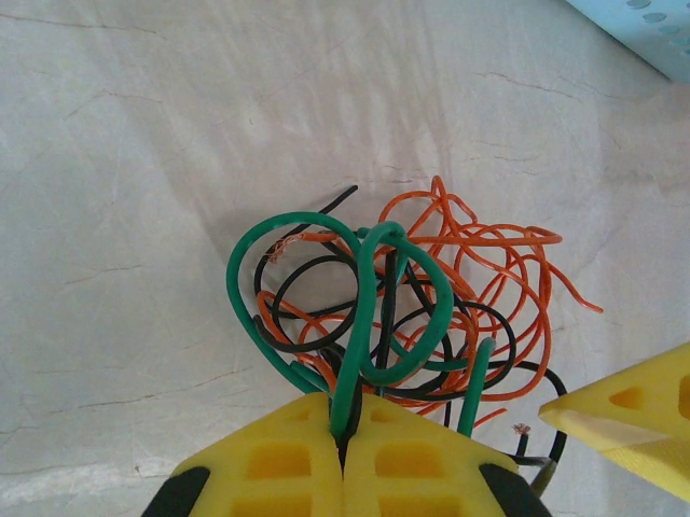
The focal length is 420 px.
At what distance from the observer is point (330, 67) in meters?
0.127

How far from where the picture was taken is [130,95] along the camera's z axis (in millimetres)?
101

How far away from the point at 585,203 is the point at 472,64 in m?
0.099

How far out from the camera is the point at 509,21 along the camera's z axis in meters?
0.165

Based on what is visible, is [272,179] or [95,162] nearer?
[95,162]

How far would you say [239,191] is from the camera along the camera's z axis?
117 millimetres

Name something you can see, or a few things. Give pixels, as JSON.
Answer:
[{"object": "cables", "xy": [401, 307]}]

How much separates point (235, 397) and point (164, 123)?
78mm

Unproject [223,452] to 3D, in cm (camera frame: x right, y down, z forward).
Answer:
(-1.9, 3.1, 6.8)

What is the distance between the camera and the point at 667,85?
0.785 feet

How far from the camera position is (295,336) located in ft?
0.431

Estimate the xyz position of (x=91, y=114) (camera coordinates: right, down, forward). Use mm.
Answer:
(-57, -34, 97)

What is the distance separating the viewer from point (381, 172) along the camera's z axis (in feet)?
0.464

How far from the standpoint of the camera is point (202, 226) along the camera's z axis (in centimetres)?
11.3

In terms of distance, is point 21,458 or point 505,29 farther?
point 505,29

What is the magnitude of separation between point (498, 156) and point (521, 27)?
0.174ft

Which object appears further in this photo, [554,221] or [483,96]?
[554,221]

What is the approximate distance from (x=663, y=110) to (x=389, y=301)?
237mm
